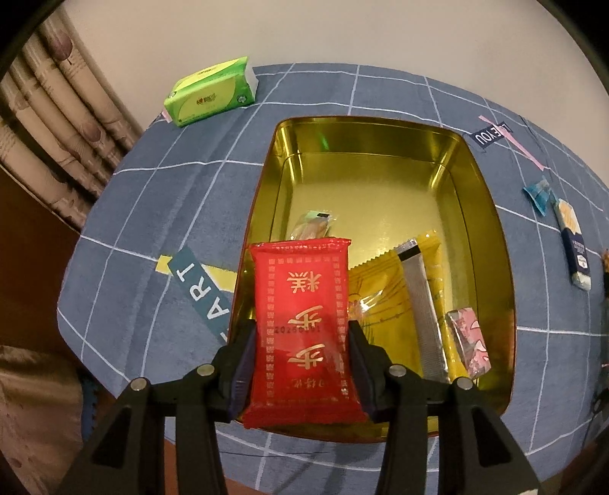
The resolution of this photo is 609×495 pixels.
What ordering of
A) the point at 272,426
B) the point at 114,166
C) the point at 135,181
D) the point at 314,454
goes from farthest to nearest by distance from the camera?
1. the point at 114,166
2. the point at 135,181
3. the point at 314,454
4. the point at 272,426

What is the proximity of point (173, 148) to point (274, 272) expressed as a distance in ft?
0.95

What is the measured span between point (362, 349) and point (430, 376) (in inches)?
1.53

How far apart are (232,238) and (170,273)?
0.07 m

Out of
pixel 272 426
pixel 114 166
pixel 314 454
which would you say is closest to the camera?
pixel 272 426

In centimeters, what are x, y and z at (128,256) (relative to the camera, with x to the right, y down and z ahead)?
(-19.5, -0.7, 21.4)

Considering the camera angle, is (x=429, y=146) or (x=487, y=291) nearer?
(x=487, y=291)

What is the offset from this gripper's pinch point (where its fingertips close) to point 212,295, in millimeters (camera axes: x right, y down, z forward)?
(-72, -8, 52)

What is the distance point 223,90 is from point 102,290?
0.31 metres

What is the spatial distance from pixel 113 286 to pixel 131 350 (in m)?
0.08

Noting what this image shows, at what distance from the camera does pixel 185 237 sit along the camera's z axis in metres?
0.21

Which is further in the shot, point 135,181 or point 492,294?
point 135,181

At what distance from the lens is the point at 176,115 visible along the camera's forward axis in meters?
0.27

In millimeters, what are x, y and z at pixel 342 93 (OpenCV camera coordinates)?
(61, -243, 269)

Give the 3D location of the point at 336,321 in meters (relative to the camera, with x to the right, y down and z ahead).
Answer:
(0.018, 0.028, 0.109)

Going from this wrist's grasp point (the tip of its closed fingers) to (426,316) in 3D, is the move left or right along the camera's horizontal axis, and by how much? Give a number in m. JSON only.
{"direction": "right", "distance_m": 0.060}

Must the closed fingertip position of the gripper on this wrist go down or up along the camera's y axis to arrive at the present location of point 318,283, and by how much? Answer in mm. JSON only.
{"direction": "up", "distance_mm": 25}

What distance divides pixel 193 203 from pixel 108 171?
2.214 feet

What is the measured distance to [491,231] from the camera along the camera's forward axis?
0.13 metres

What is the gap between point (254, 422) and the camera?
98 mm

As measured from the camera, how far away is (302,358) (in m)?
0.10

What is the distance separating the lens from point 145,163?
0.28 metres

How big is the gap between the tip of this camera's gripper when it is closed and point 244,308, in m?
0.03

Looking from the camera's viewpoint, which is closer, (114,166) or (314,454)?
(314,454)

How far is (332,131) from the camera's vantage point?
0.629 feet

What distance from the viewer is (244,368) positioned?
8.6 cm

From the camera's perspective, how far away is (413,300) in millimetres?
106
